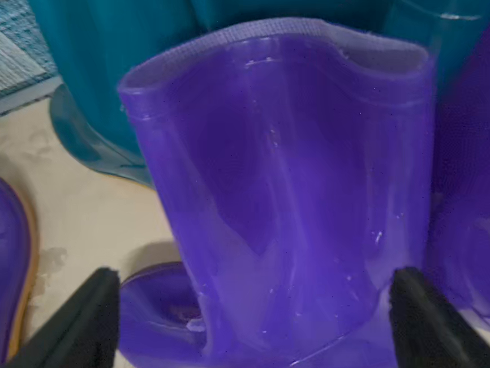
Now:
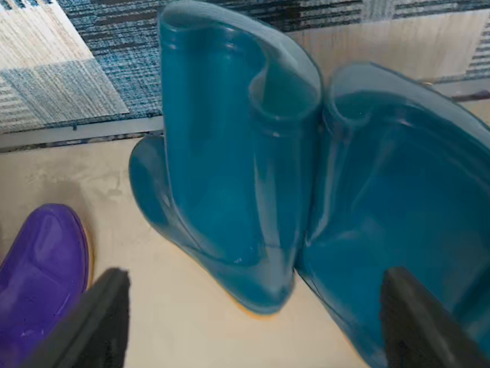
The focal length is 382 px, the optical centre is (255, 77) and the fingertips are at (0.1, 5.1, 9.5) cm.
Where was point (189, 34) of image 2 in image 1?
out of view
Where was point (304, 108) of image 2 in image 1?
out of view
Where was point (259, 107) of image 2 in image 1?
out of view
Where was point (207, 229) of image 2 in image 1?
[125, 132]
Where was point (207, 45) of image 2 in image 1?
out of view
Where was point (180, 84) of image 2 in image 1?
out of view
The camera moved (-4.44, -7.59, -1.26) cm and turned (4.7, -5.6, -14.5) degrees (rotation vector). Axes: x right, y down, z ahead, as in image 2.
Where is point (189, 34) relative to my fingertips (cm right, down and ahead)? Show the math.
Same point in image 1: out of view, so can't triangulate
Estimated depth ≈ 26.0 cm
Right of the camera ≈ -4.5 cm
Down from the camera ≈ -2.7 cm
From the fingertips = (right, down, depth) − fingertips = (-4.5, -2.7, 26.0) − (0.1, 5.1, 9.5) = (-4.6, -7.8, 16.5) cm
Between the fingers? no
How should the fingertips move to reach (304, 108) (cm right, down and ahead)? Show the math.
Same point in image 1: out of view, so can't triangulate
Estimated depth ≈ 20.2 cm
Right of the camera = (x − centre x) × depth ÷ focal length = (304 − 255) × 20.2 ÷ 382 = 2.6 cm
Down from the camera = (y − centre y) × depth ÷ focal length = (108 − 77) × 20.2 ÷ 382 = 1.6 cm
From the fingertips = (right, down, depth) − fingertips = (2.6, 1.6, 20.2) − (0.1, 5.1, 9.5) = (2.5, -3.5, 10.7) cm
Between the fingers? no
